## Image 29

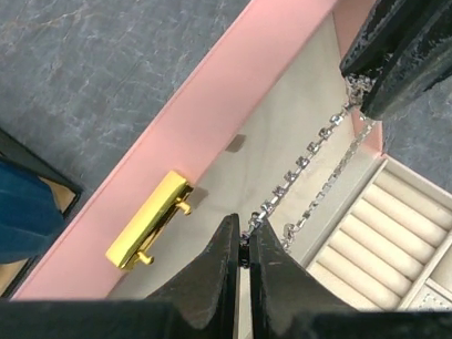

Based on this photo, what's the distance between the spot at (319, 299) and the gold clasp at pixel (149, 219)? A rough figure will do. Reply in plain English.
The estimated distance from the gold clasp at pixel (149, 219) to the spot at (319, 299) is 0.07 metres.
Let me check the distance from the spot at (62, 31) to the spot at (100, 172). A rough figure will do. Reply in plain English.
The spot at (62, 31) and the spot at (100, 172) sit about 0.16 metres from each other.
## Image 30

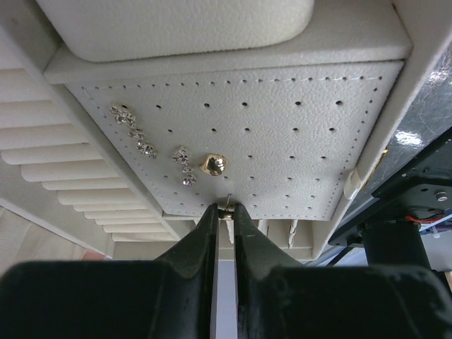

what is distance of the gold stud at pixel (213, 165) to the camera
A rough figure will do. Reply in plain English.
From where the picture was taken, the gold stud at pixel (213, 165) is about 0.11 metres away.
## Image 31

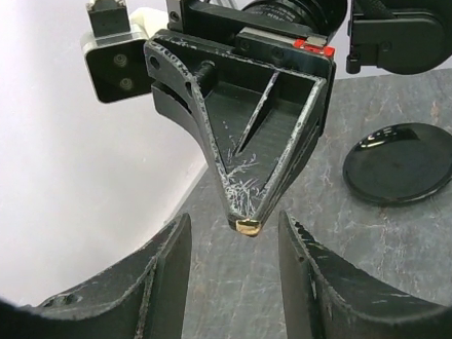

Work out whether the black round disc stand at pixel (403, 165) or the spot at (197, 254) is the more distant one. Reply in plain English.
From the camera's viewpoint, the farther of the black round disc stand at pixel (403, 165) and the spot at (197, 254) is the spot at (197, 254).
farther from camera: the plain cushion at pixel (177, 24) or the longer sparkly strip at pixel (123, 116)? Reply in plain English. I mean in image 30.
Measured from the camera, the farther of the plain cushion at pixel (177, 24) and the longer sparkly strip at pixel (123, 116) is the longer sparkly strip.
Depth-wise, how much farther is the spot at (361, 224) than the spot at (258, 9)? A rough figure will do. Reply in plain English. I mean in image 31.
From the camera, the spot at (361, 224) is more distant than the spot at (258, 9) by 0.27 metres.
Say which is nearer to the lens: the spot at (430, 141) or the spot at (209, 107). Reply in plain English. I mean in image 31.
Between the spot at (209, 107) and the spot at (430, 141), the nearer to the camera turns out to be the spot at (209, 107).
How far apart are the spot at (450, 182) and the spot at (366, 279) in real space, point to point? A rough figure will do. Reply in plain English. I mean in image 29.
The segment joining the spot at (450, 182) and the spot at (366, 279) has a length of 0.13 metres.
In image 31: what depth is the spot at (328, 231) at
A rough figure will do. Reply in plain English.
Along the camera's viewing axis, the spot at (328, 231) is 0.53 metres out.
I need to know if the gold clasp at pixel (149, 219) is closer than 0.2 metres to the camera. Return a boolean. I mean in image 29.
True
